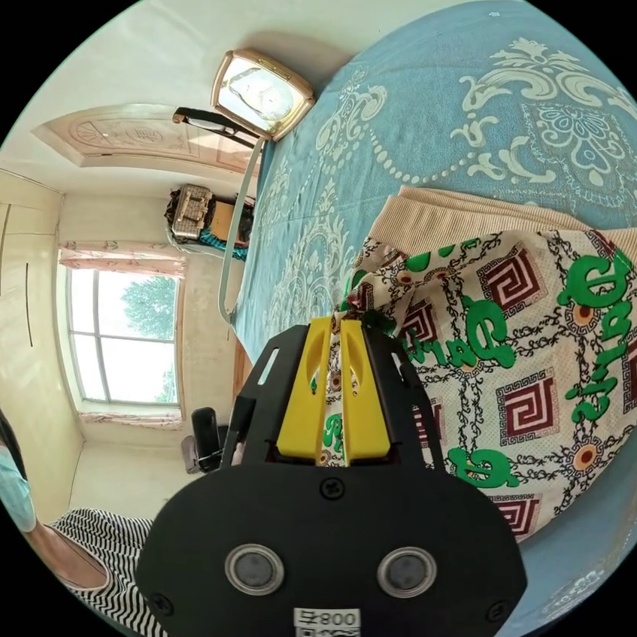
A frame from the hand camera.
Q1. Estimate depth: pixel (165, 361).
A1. 333.5 centimetres.

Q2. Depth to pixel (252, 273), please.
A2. That's 95.6 centimetres.

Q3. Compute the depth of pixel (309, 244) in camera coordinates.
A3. 49.8 centimetres, roughly.

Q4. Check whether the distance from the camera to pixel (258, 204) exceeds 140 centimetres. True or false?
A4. false

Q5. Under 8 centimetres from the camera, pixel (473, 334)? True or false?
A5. false

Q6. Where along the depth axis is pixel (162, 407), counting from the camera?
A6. I'd say 336.8 centimetres.

